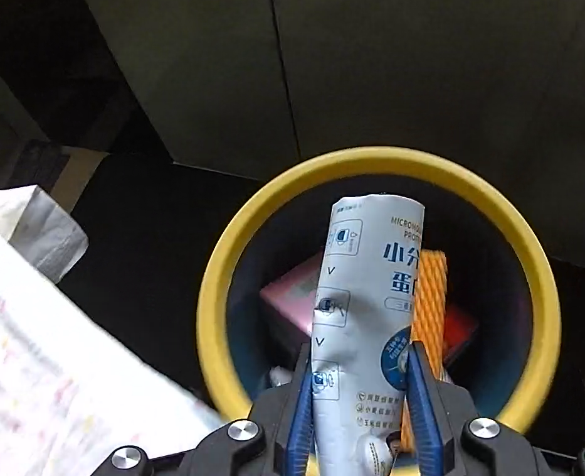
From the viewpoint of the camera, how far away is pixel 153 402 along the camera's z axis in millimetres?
189

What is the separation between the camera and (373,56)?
0.504 m

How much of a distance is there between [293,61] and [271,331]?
0.439 m

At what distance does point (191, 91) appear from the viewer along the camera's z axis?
0.729m

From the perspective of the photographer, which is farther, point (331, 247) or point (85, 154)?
point (85, 154)

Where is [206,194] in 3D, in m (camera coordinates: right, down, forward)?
(-0.240, -0.119, 1.047)

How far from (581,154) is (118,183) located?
120.5 centimetres

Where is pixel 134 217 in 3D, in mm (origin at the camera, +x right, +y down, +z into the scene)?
(-466, -64, 1063)

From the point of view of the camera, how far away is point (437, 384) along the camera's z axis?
0.091 metres

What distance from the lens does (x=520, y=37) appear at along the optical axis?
368 millimetres

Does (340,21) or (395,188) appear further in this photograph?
(340,21)

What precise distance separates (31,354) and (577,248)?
951 millimetres

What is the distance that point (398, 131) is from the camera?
2.061 feet

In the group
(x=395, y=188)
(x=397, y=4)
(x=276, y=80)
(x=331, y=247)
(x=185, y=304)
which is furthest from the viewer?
(x=185, y=304)

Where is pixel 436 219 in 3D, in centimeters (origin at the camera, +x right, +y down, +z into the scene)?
(11.1, -1.5, 28.4)

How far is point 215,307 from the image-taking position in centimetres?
24.0

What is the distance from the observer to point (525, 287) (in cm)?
22.0

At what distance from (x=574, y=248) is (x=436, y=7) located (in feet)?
2.106

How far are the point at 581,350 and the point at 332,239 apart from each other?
0.945 m

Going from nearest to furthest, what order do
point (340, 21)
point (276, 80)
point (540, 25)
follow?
1. point (540, 25)
2. point (340, 21)
3. point (276, 80)

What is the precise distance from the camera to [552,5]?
0.306 metres

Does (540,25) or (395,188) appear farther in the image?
(540,25)

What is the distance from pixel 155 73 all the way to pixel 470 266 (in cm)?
70.6
